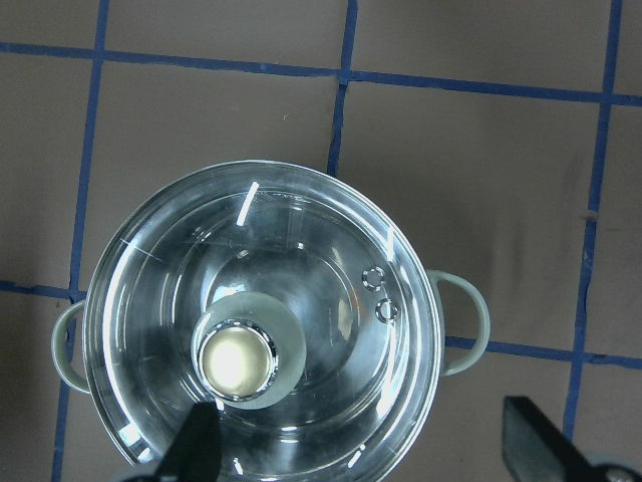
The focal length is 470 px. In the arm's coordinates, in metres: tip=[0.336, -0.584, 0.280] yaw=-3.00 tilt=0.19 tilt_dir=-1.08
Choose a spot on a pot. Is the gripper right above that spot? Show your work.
Pot: pixel (268, 235)
Spot straight below the gripper: (357, 325)
Gap right in the picture ≈ -0.075 m
Gap up in the picture ≈ 0.079 m
Picture right, in the arm's axes = (cos(yaw), sin(yaw)) = (cos(-3.00), sin(-3.00)) = (-0.990, -0.141)
Picture up, in the arm's axes = (-sin(yaw), cos(yaw)) = (0.141, -0.990)
Move = gap right · picture right + gap up · picture up = -0.075 · (-0.990, -0.141) + 0.079 · (0.141, -0.990) = (0.085, -0.068) m
Goal = tip + move = (0.336, -0.584) + (0.085, -0.068) = (0.421, -0.652) m
Length of the move = √(0.085² + (-0.068)²) = 0.109 m
Lined up (within 0.02 m)? 0.109 ≥ 0.02, so no
